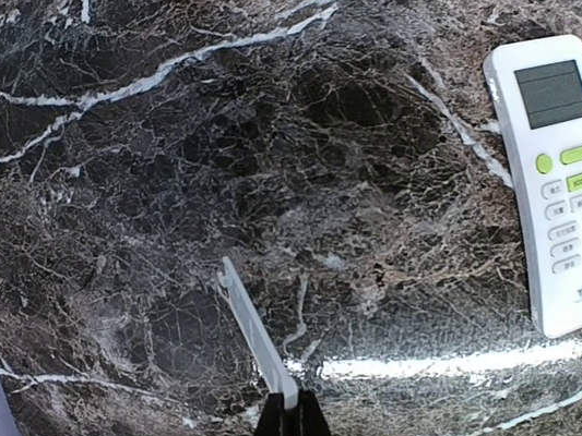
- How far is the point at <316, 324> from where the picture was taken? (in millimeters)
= 176
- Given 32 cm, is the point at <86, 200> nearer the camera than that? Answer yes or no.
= Yes
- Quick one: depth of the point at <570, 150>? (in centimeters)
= 13.2
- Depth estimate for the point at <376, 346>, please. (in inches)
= 6.8
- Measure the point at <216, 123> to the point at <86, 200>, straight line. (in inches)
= 3.5
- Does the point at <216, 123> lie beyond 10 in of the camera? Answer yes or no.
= No
